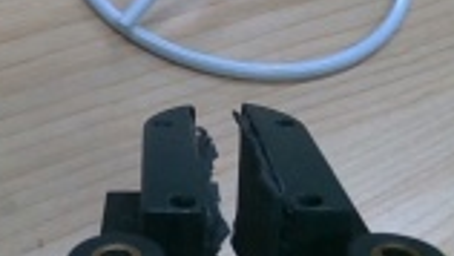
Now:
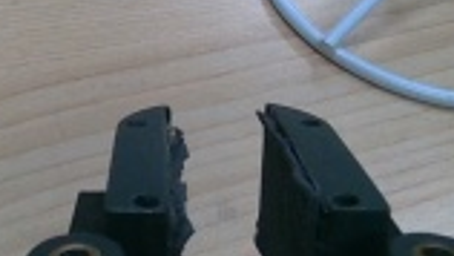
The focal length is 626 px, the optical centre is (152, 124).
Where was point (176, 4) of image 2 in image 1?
out of view
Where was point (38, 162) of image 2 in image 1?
out of view
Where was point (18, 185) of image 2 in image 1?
out of view
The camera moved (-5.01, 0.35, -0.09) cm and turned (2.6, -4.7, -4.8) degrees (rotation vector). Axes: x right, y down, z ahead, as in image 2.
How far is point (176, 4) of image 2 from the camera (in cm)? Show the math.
In image 1: out of view, so can't triangulate
Estimated depth ≈ 23.3 cm
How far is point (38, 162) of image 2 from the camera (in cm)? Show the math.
In image 1: out of view, so can't triangulate
Estimated depth ≈ 18.7 cm
